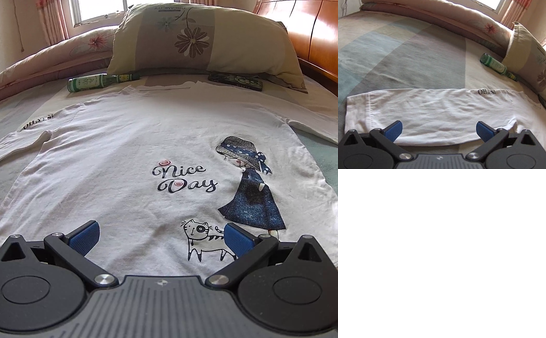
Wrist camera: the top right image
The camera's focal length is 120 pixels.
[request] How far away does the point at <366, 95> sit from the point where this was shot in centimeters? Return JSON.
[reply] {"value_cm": 19.0}
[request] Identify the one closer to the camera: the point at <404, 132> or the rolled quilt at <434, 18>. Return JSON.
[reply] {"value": "point at <404, 132>"}
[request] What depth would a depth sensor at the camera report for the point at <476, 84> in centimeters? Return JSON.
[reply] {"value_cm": 35.2}
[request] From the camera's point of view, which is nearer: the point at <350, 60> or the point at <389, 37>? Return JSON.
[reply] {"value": "point at <350, 60>"}
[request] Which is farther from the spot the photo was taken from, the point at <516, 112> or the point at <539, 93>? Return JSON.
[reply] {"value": "point at <539, 93>"}
